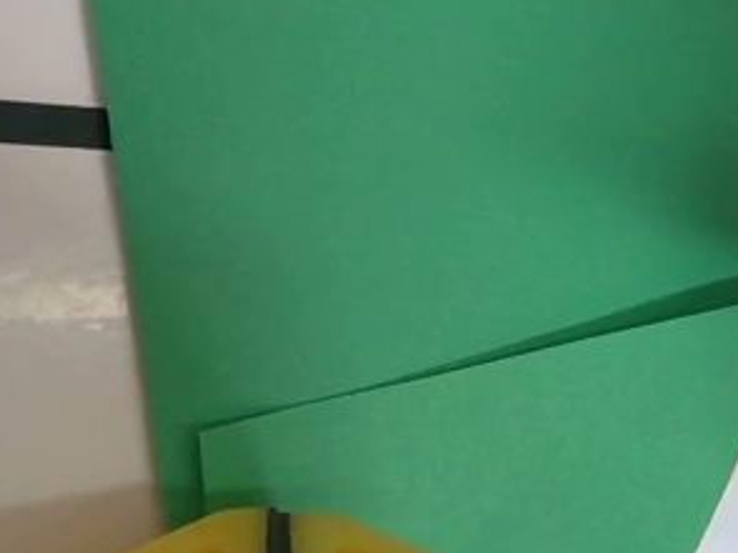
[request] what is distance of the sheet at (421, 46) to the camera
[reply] 11.0 cm
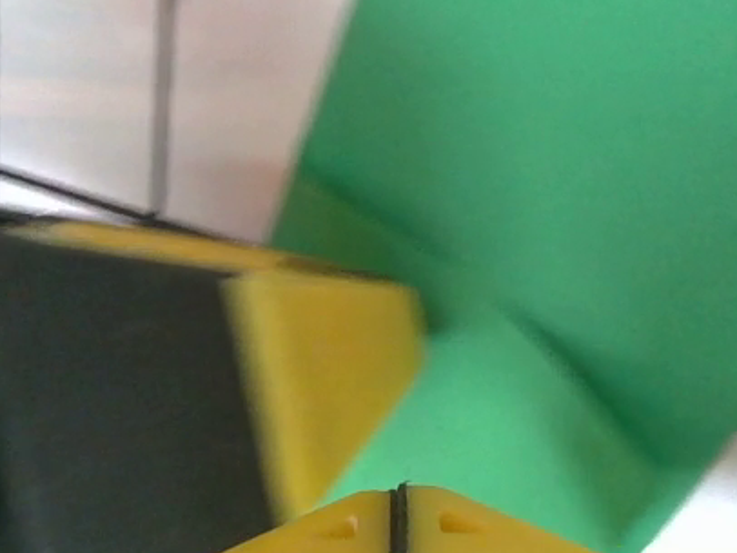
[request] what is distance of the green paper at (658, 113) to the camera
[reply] 10.1 cm
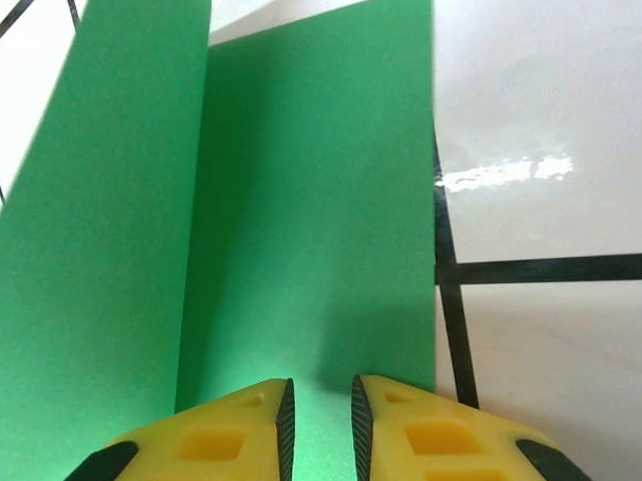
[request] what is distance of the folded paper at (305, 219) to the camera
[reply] 9.1 cm
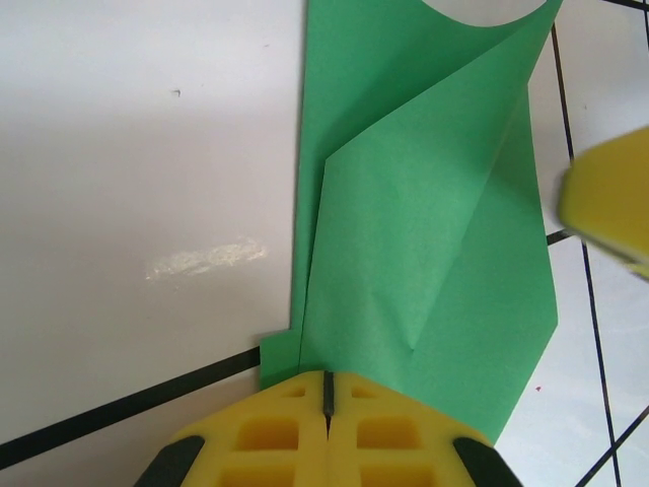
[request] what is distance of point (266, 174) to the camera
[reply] 9.2 cm
